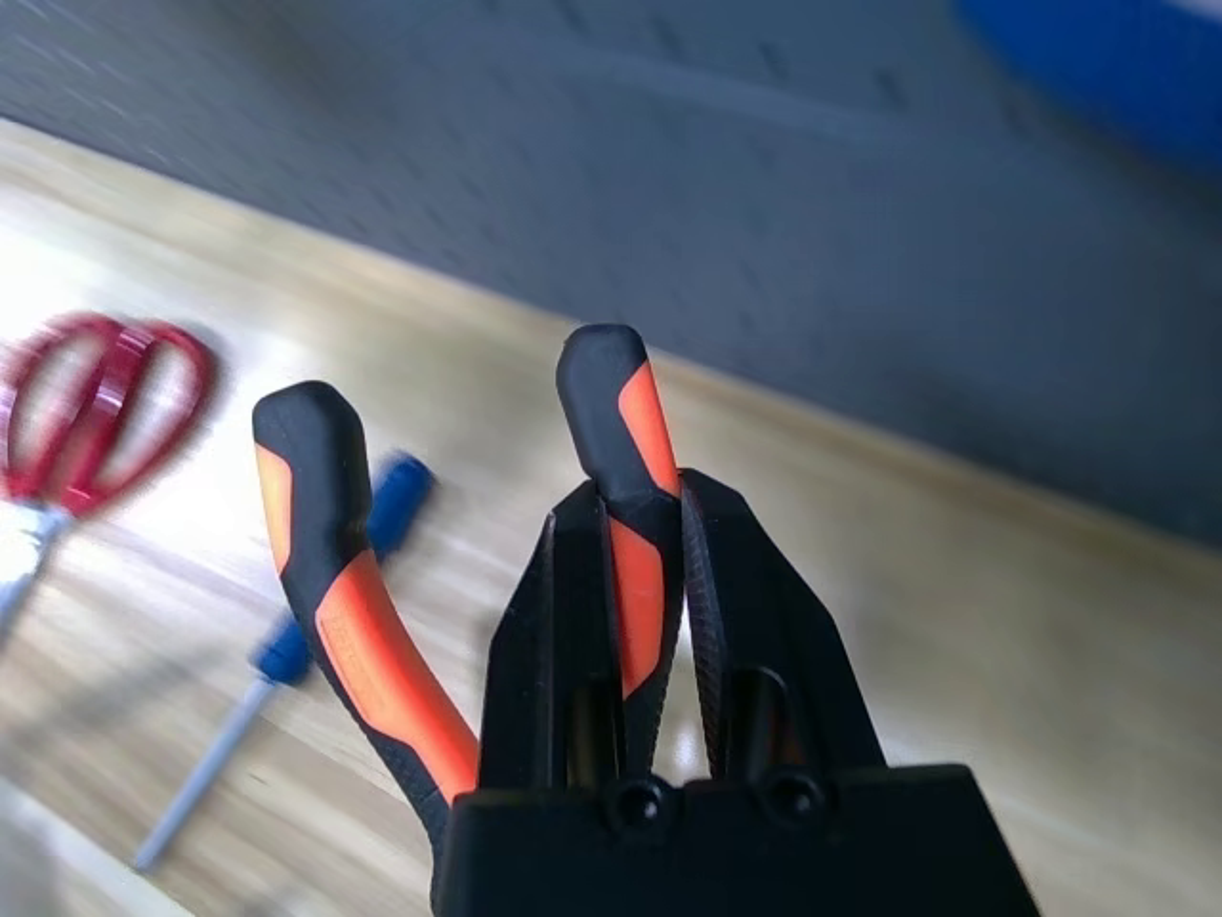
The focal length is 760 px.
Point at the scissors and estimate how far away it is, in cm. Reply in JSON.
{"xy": [62, 482], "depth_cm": 28.1}
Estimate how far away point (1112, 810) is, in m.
0.219
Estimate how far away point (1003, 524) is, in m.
0.251
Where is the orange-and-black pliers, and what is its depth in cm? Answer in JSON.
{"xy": [548, 820], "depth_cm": 6.3}
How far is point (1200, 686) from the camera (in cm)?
23.0
